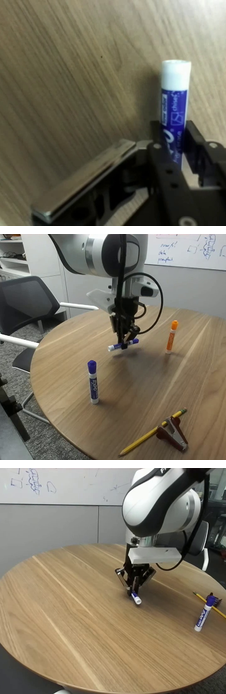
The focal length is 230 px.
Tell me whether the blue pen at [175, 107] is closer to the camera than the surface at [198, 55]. yes
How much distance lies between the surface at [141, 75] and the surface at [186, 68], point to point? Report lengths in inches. 1.8 in
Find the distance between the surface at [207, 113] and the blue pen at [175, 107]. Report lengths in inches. 2.1 in
